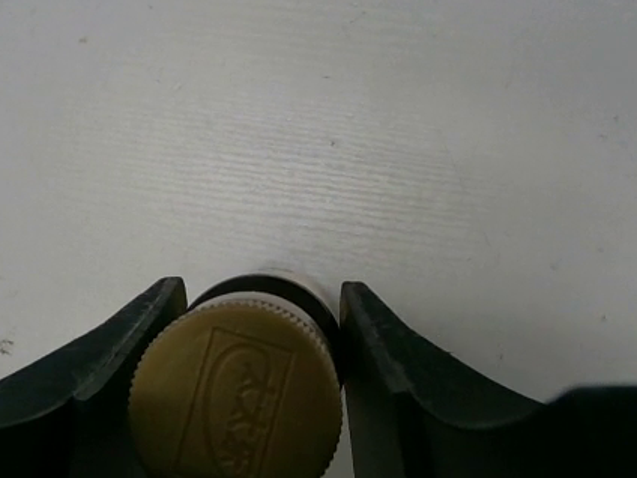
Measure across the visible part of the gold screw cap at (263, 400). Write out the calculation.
Physical size ~ 2.9 cm
Endpoints: (135, 443), (335, 376)
Size in the image = sqrt((335 - 135)**2 + (443 - 376)**2) = 211 px
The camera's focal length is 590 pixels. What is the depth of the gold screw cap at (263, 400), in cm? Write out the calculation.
Depth = focal length * physical size / size in the image = 590 * 2.9 / 211 = 8.1 cm
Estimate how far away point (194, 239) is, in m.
0.23
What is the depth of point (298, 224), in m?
0.23
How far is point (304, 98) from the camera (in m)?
0.23
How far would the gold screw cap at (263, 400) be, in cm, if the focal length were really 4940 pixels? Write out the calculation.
Depth = focal length * physical size / size in the image = 4940 * 2.9 / 211 = 67.9 cm
